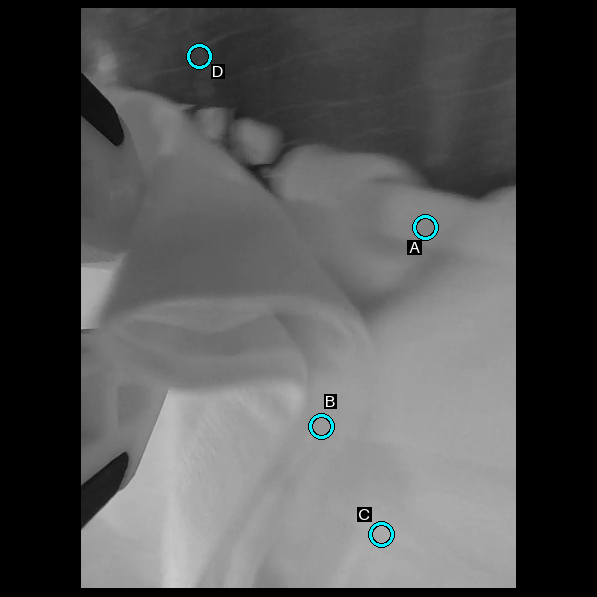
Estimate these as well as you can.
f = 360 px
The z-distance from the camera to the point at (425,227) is 10.2 centimeters.
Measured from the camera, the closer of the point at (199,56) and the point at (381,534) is the point at (199,56).
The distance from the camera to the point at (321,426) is 14.8 centimeters.
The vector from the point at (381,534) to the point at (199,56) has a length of 19.6 centimeters.
